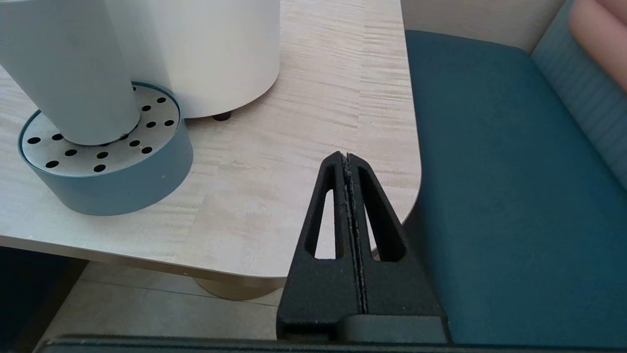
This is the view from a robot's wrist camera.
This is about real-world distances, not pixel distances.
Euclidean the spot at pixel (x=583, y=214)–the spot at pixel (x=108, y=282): 1.31 m
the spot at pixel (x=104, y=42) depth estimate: 0.20 m
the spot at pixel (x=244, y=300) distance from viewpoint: 0.97 m
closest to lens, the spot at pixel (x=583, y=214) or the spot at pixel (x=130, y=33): the spot at pixel (x=130, y=33)
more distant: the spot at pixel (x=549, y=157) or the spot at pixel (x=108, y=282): the spot at pixel (x=108, y=282)
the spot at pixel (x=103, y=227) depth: 0.25 m
